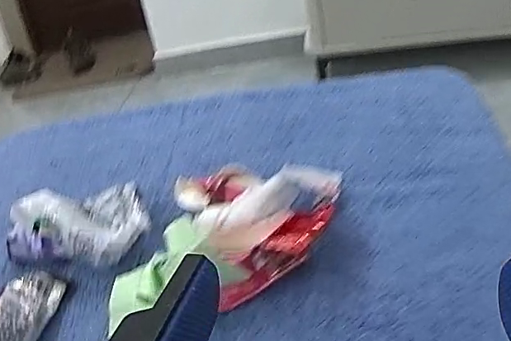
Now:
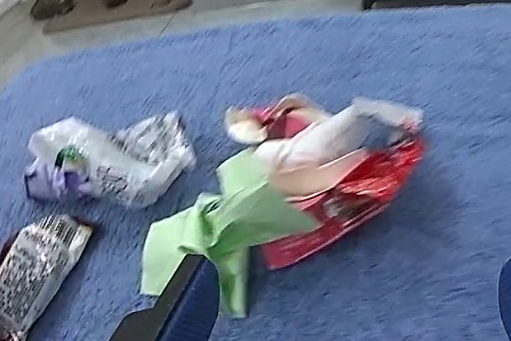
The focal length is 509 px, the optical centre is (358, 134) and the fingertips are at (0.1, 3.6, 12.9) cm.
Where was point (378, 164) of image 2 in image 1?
[300, 223]
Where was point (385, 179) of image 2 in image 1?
[303, 236]
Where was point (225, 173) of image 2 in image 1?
[170, 236]
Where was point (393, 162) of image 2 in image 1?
[312, 221]
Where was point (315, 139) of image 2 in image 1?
[249, 203]
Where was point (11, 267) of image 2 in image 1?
out of view
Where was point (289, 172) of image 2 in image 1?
[226, 232]
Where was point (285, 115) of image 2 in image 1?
[223, 184]
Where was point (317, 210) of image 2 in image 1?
[247, 263]
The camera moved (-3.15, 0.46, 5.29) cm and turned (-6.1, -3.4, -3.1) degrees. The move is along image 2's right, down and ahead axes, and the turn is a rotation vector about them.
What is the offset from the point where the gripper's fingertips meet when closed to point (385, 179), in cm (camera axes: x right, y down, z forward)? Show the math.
Match in image 1: (303, 236)
Lens distortion: small
With the camera's turn undone = (303, 236) rotated by (6.1, 3.4, 3.1) degrees = (330, 178)
Parallax in x = 330 - 385 = -55 px
Pixels from centre = 330 - 358 = -28 px
Depth = (focal length * move right - pixels from centre * move ahead) / parallax = (509 * (-3.15) - (-28) * 5.29) / (-55) = (-1603.35 - (-148.12)) / (-55) = -1455.23 / (-55) = 26.5 cm
Right of the camera = (x - centre x) * depth / focal length = (385 - 358) * 26.5 / 509 = 1.4 cm
Down from the camera = (y - centre y) * depth / focal length = (179 - 134) * 26.5 / 509 = 2.3 cm
From the fingertips = (right, down, depth) - fingertips = (1.4, 2.3, 26.5) - (0.1, 3.6, 12.9) = (1.3, -1.3, 13.6) cm
Between the fingers? no
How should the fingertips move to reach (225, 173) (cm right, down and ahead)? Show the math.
Match in image 1: (170, 236)
Lens distortion: too large to triangulate
Depth ~ 23.2 cm
Right of the camera = (x - centre x) * depth / focal length = (225 - 358) * 23.2 / 509 = -6.1 cm
Down from the camera = (y - centre y) * depth / focal length = (173 - 134) * 23.2 / 509 = 1.8 cm
From the fingertips = (right, down, depth) - fingertips = (-6.1, 1.8, 23.2) - (0.1, 3.6, 12.9) = (-6.2, -1.8, 10.3) cm
Between the fingers? no
